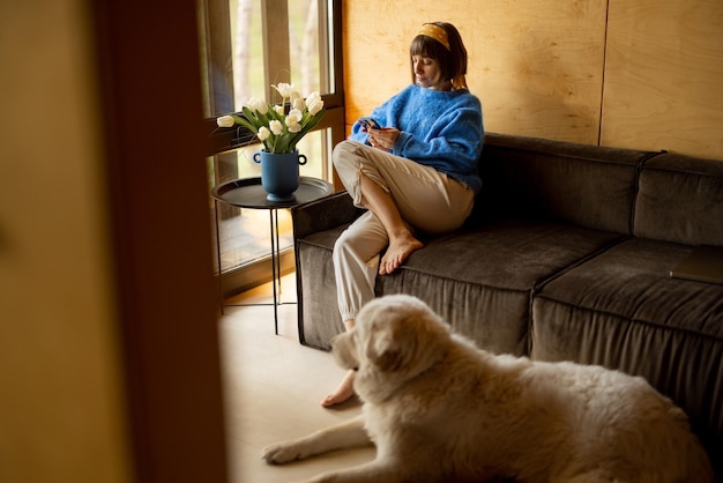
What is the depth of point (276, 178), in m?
3.22
